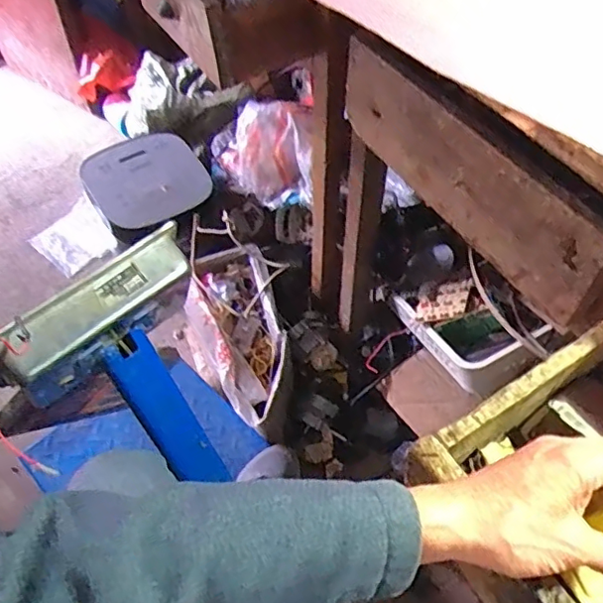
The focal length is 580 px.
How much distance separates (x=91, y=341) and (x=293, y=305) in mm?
815

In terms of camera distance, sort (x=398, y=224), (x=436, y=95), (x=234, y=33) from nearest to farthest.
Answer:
1. (x=436, y=95)
2. (x=234, y=33)
3. (x=398, y=224)

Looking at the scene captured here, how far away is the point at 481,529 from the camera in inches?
13.11

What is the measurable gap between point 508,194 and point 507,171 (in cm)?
2.4

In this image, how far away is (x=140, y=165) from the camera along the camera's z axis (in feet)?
4.14

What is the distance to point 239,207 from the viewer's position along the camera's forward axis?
138.4 centimetres

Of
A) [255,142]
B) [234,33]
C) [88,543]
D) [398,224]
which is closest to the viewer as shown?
[88,543]

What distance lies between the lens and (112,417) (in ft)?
3.50

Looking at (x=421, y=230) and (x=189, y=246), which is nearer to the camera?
(x=421, y=230)

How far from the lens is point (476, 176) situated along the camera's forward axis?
61.2cm

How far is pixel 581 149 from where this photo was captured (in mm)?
460

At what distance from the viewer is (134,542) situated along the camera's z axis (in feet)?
0.98

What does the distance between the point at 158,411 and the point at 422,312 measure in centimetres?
50.8

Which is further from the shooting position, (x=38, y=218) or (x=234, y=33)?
(x=38, y=218)

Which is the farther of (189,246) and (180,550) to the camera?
(189,246)

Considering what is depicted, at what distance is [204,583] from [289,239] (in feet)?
3.52

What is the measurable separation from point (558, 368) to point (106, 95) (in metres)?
1.56

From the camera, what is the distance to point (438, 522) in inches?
13.15

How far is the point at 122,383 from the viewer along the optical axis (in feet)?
2.09

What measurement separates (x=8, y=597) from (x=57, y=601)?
2.2 cm

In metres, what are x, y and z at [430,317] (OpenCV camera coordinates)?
(0.219, 0.028, 0.981)

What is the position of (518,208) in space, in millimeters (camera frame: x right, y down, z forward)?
(214, -91, 573)

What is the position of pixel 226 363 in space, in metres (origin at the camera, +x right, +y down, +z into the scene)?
(-0.140, 0.115, 1.083)
